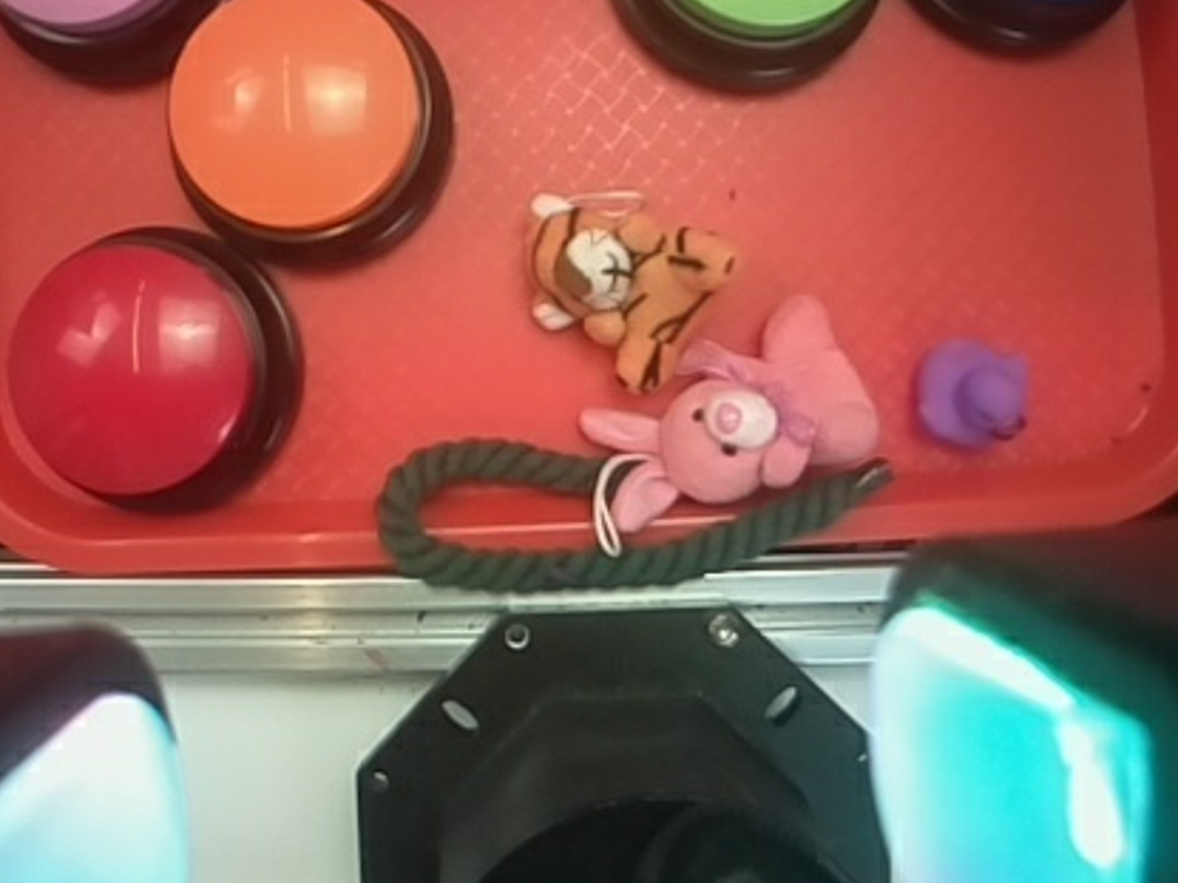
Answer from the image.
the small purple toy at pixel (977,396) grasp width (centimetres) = 3.1
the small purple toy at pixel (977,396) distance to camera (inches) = 10.8
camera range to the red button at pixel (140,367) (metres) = 0.256
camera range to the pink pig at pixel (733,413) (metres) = 0.261
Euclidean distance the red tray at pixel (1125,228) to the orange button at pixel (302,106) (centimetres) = 25.9
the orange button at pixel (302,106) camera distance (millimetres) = 257
